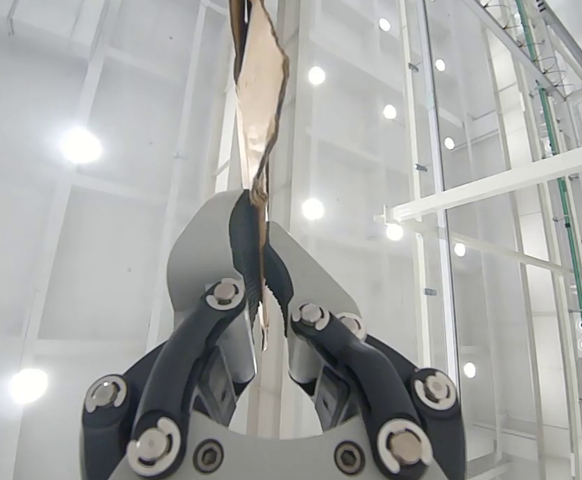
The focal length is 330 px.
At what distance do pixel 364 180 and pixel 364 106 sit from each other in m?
1.311

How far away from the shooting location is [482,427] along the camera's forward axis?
181.33 inches

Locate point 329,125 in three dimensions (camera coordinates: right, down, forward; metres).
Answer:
(0.615, -1.830, 5.277)

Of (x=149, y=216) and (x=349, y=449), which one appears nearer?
(x=349, y=449)

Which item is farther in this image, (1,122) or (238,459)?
(1,122)

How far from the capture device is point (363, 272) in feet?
15.715

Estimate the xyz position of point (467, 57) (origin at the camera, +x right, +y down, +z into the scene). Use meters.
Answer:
(3.058, -3.151, 5.592)

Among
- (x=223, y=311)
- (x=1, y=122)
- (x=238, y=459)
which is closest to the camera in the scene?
(x=238, y=459)

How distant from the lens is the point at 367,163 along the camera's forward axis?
16.601 ft

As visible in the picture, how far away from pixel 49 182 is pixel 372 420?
18.978ft

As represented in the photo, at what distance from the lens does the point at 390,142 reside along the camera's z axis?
5103 millimetres

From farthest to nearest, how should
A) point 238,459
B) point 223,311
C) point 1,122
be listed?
1. point 1,122
2. point 223,311
3. point 238,459

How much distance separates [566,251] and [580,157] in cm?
295.2

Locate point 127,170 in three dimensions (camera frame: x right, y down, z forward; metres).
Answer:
(-2.623, -1.107, 5.162)

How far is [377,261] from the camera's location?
478.8cm

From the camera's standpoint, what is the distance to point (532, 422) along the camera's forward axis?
14.572 feet

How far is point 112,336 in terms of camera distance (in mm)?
4828

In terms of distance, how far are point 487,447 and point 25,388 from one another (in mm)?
6254

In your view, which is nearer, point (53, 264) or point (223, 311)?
point (223, 311)

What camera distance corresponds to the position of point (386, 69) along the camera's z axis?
5372mm

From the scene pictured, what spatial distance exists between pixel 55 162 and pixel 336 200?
4.192 meters

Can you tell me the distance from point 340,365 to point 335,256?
4858 millimetres

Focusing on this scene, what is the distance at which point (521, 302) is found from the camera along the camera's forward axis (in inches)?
185.18
